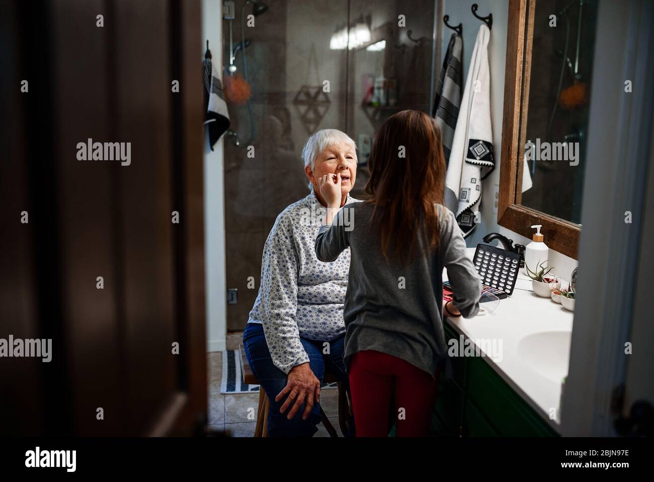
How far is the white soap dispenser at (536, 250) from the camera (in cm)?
170.8
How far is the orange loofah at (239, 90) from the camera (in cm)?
271.9
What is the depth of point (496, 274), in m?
1.648
